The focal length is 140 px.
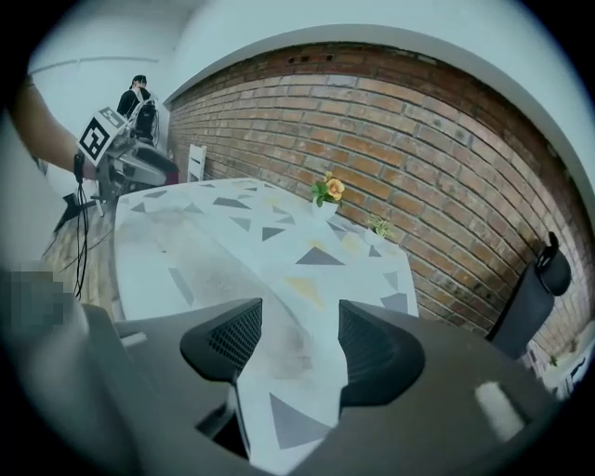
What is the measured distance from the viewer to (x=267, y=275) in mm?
214

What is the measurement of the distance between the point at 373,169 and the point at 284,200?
0.341 m

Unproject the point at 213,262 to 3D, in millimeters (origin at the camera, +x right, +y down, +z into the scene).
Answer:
(-138, 49, 202)

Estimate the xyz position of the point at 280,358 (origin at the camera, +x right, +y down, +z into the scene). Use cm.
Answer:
(-2.0, 13.5, 11.9)

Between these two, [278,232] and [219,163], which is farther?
[219,163]

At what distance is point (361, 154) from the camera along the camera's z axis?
0.427 meters

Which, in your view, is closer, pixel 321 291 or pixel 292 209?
pixel 321 291

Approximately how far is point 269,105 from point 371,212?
26.76 inches

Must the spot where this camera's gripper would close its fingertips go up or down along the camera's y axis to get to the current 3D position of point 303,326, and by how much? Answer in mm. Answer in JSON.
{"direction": "down", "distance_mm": 67}

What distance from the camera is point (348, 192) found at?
496 mm

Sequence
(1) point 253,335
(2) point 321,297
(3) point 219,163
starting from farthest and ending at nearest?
(3) point 219,163
(2) point 321,297
(1) point 253,335

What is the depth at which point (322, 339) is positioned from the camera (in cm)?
14.7

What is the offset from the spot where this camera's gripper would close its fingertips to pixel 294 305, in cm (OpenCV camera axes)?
(0.0, 4.9, 7.5)

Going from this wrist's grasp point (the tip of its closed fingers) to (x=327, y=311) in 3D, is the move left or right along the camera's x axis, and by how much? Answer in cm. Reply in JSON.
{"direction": "right", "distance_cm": 4.9}

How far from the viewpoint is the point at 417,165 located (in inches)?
13.40

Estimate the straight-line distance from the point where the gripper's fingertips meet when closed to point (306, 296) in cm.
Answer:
10.5

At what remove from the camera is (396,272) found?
30.7cm

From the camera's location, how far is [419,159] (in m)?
0.331

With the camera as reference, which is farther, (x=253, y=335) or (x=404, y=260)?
(x=404, y=260)

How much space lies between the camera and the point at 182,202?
1.062 ft

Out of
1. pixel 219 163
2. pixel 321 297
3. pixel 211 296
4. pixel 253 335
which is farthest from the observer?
pixel 219 163

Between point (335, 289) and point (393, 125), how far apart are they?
52.2 centimetres

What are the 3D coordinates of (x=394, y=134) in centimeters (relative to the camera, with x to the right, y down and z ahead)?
(31.1, -31.8, 34.6)

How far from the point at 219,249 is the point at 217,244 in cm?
1.5

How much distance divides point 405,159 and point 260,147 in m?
0.636

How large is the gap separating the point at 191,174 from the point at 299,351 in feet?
4.745

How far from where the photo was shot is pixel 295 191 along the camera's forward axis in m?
0.612
